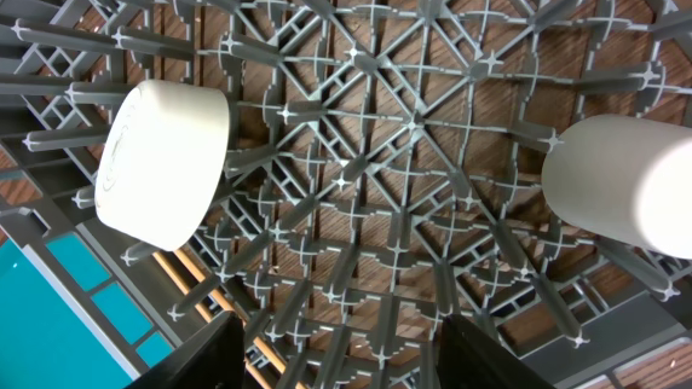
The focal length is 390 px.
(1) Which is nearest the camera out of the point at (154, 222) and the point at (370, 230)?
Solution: The point at (154, 222)
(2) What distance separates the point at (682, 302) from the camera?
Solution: About 27.1 centimetres
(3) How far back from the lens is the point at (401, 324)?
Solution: About 34.4 centimetres
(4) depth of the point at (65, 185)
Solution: About 33.6 centimetres
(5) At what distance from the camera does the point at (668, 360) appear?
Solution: About 30.7 centimetres
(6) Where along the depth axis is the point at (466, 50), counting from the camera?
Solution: About 28.2 centimetres
